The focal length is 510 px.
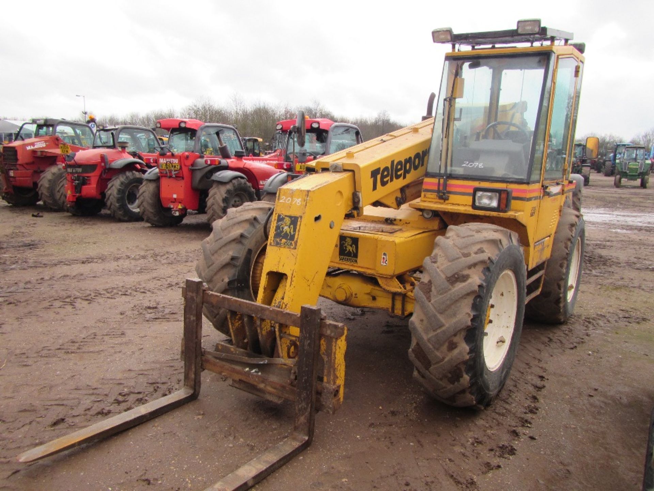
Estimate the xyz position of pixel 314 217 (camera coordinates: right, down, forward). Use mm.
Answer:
(-78, -184, 3328)

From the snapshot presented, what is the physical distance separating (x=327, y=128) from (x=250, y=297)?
338 inches

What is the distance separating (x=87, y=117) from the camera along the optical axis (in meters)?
15.5

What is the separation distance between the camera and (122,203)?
1220 centimetres

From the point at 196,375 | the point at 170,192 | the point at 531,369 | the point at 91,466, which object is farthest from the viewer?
the point at 170,192

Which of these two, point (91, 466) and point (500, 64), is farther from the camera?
point (500, 64)

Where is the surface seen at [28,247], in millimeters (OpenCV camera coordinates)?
(-5444, 40, 9359)

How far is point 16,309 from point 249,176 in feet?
20.3

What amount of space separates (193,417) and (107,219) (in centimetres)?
1068

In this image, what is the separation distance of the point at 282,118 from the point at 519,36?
36.5 metres

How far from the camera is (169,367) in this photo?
14.2 feet

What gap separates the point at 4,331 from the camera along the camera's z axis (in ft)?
16.7

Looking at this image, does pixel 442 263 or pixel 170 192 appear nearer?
pixel 442 263

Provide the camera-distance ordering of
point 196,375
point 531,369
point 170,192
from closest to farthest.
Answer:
point 196,375
point 531,369
point 170,192

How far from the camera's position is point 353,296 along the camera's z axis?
412 centimetres

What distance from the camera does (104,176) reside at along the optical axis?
41.4 feet

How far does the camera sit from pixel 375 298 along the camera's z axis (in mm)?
4074

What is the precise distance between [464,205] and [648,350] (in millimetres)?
2613

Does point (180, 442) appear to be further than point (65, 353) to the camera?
No

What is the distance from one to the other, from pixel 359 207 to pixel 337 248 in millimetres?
473

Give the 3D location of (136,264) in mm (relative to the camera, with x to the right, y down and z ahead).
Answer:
(-3005, 303, 8094)

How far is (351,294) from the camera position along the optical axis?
4.11 meters

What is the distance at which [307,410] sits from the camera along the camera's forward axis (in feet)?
10.1
